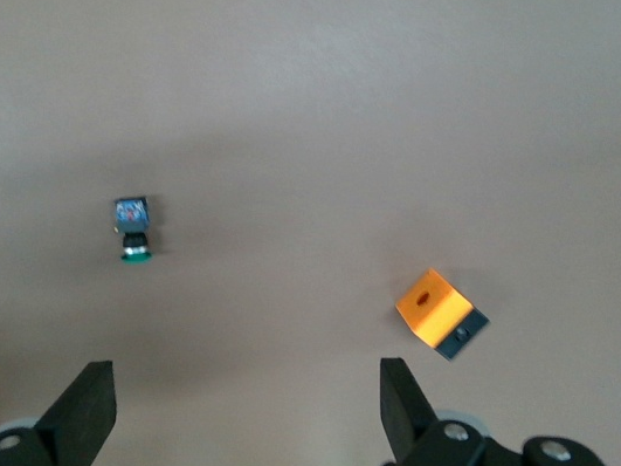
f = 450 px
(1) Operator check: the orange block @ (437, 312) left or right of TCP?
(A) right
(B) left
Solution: A
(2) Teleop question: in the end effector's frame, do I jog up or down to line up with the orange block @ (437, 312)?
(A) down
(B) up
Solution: A
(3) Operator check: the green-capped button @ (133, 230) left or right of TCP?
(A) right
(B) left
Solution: B
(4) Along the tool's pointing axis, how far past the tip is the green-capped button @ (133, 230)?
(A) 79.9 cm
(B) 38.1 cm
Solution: B
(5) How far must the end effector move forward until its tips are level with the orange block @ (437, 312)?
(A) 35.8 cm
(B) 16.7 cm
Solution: A
